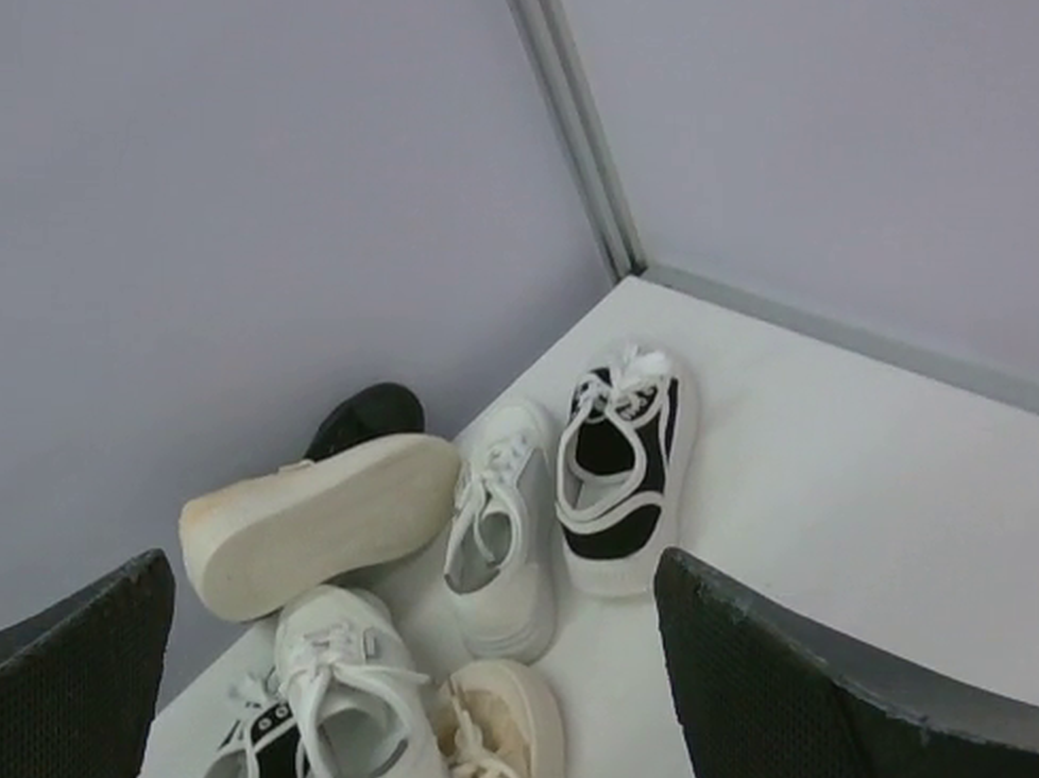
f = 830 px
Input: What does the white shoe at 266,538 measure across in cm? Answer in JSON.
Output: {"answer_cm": 8.9}
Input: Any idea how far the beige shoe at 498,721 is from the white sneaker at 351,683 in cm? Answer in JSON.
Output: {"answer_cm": 9.9}
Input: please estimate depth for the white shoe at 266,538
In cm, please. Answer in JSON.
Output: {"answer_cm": 58.6}
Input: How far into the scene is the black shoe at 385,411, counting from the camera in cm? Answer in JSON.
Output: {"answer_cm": 73.4}
